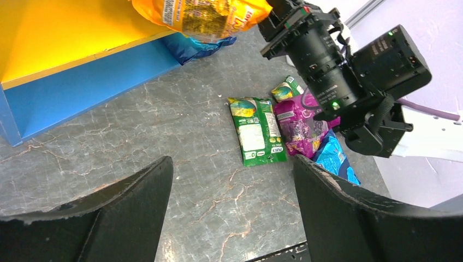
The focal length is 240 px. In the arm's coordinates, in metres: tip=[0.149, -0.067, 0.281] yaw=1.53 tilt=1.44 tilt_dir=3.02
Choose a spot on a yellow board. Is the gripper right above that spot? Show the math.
Yellow board: at (60, 33)
Going straight down, the gripper lands at: (138, 224)
Error right in the image ≈ -0.149 m
Error up in the image ≈ 0.174 m
Image right, in the arm's axes = (cos(yaw), sin(yaw)) = (cos(1.53), sin(1.53)) = (0.041, 0.999)
Image up, in the arm's axes = (-sin(yaw), cos(yaw)) = (-0.999, 0.041)
Move = error right * image right + error up * image up = -0.149 * (0.041, 0.999) + 0.174 * (-0.999, 0.041) = (-0.180, -0.142) m
Target = tip + move = (0.149, -0.067) + (-0.180, -0.142) = (-0.031, -0.209) m
Length of the move = sqrt((-0.180)^2 + (-0.142)^2) = 0.229 m
Lined up (within 0.02 m)? 0.229 >= 0.02, so no
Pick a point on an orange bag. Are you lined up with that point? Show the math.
Orange bag: at (209, 20)
Going straight down, the gripper lands at: (138, 224)
Error right in the image ≈ -0.006 m, ignoring height (the point only appears right of the landing spot because of the viewpoint)
Error up in the image ≈ 0.190 m
Image right, in the arm's axes = (cos(yaw), sin(yaw)) = (cos(1.53), sin(1.53)) = (0.041, 0.999)
Image up, in the arm's axes = (-sin(yaw), cos(yaw)) = (-0.999, 0.041)
Move = error right * image right + error up * image up = -0.006 * (0.041, 0.999) + 0.190 * (-0.999, 0.041) = (-0.190, 0.002) m
Target = tip + move = (0.149, -0.067) + (-0.190, 0.002) = (-0.041, -0.065) m
Length of the move = sqrt((-0.190)^2 + 0.002^2) = 0.190 m
Lined up (within 0.02 m)? 0.190 >= 0.02, so no
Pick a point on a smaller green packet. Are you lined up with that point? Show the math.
Smaller green packet: at (259, 136)
Going straight down, the gripper lands at: (138, 224)
Error right in the image ≈ 0.223 m
Error up in the image ≈ 0.204 m
Image right, in the arm's axes = (cos(yaw), sin(yaw)) = (cos(1.53), sin(1.53)) = (0.041, 0.999)
Image up, in the arm's axes = (-sin(yaw), cos(yaw)) = (-0.999, 0.041)
Move = error right * image right + error up * image up = 0.223 * (0.041, 0.999) + 0.204 * (-0.999, 0.041) = (-0.195, 0.231) m
Target = tip + move = (0.149, -0.067) + (-0.195, 0.231) = (-0.046, 0.164) m
Length of the move = sqrt((-0.195)^2 + 0.231^2) = 0.302 m
Lined up (within 0.02 m)? 0.302 >= 0.02, so no
